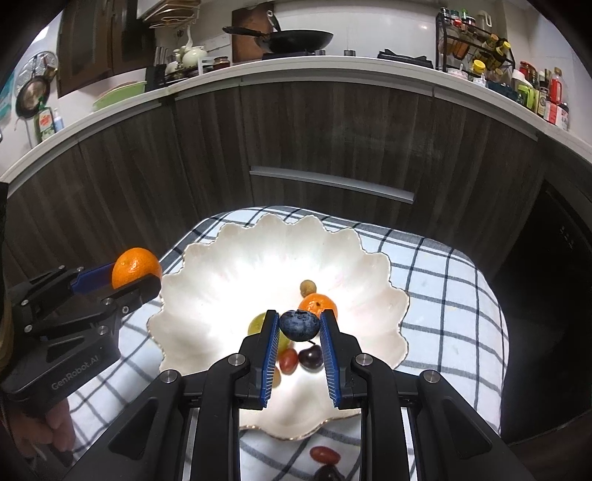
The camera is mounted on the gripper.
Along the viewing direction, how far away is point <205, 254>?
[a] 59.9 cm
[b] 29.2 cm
[b] 29.2 cm
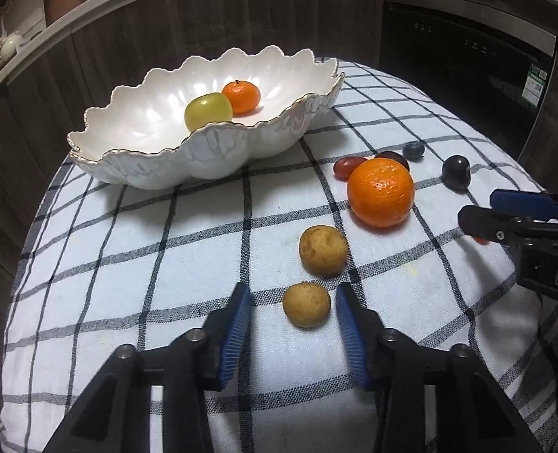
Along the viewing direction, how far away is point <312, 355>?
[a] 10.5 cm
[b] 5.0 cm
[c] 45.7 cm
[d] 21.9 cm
[a] 10.5 cm
